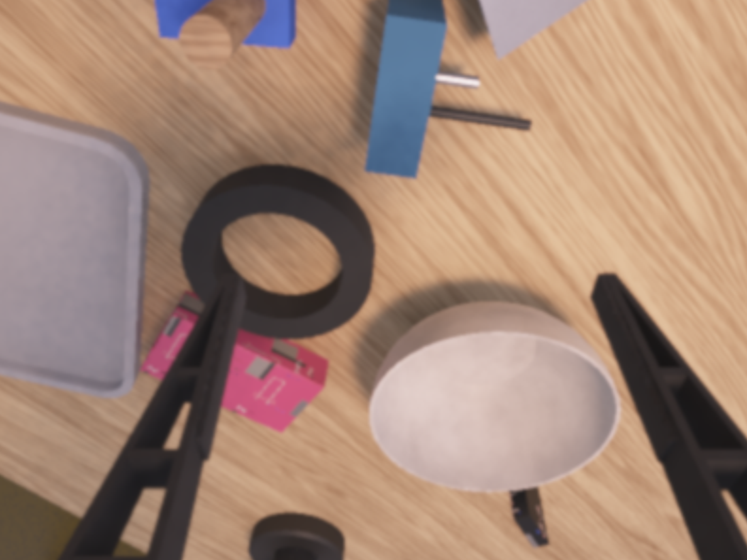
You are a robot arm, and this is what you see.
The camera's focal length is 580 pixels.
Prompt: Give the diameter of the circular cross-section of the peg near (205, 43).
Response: 1.9 cm.

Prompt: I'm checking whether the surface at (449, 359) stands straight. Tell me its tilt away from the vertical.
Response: 90°.

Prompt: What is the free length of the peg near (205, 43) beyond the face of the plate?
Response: 6.0 cm.

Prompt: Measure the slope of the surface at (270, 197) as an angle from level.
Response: 0°.

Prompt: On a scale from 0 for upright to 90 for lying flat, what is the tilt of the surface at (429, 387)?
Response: 49°.

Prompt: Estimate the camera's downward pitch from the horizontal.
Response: 51°.

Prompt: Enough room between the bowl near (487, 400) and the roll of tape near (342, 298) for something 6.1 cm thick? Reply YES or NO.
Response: NO.

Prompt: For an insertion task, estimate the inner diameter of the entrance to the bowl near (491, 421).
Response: 13.9 cm.

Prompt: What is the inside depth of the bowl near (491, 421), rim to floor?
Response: 5.9 cm.

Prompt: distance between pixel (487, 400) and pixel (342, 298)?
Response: 14.1 cm.

